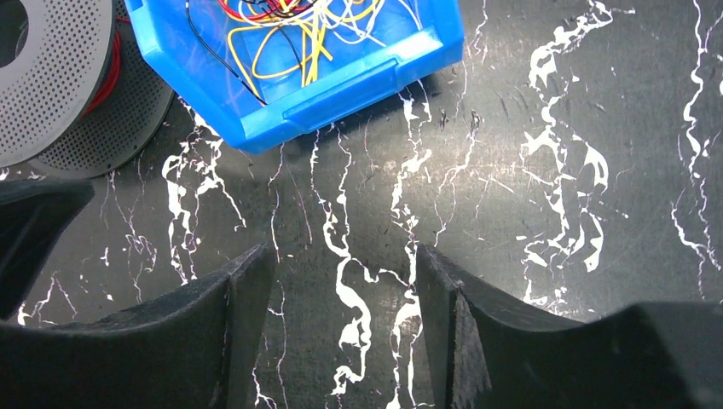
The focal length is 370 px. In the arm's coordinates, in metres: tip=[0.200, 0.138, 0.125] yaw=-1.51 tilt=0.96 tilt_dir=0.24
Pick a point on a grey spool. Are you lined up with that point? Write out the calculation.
Grey spool: at (51, 77)
Spot straight below the gripper: (390, 243)
Error right in the picture ~ -0.218 m
Error up in the picture ~ 0.114 m
Picture right, in the arm's axes = (cos(yaw), sin(yaw)) = (cos(-1.51), sin(-1.51)) = (0.061, -0.998)
Picture up, in the arm's axes = (-sin(yaw), cos(yaw)) = (0.998, 0.061)
Move = error right * picture right + error up * picture up = -0.218 * (0.061, -0.998) + 0.114 * (0.998, 0.061) = (0.100, 0.225) m
Target = tip + move = (0.200, 0.138) + (0.100, 0.225) = (0.300, 0.363) m
Distance to move = sqrt(0.100**2 + 0.225**2) = 0.246 m
Lined up (within 0.02 m)? 0.246 >= 0.02, so no
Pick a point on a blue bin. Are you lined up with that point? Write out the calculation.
Blue bin: at (370, 70)
Spot straight below the gripper: (390, 243)
Error right in the picture ~ -0.001 m
Error up in the picture ~ 0.101 m
Picture right, in the arm's axes = (cos(yaw), sin(yaw)) = (cos(-1.51), sin(-1.51)) = (0.061, -0.998)
Picture up, in the arm's axes = (-sin(yaw), cos(yaw)) = (0.998, 0.061)
Move = error right * picture right + error up * picture up = -0.001 * (0.061, -0.998) + 0.101 * (0.998, 0.061) = (0.101, 0.007) m
Target = tip + move = (0.200, 0.138) + (0.101, 0.007) = (0.301, 0.145) m
Distance to move = sqrt(0.101**2 + 0.007**2) = 0.101 m
Lined up (within 0.02 m)? 0.101 >= 0.02, so no
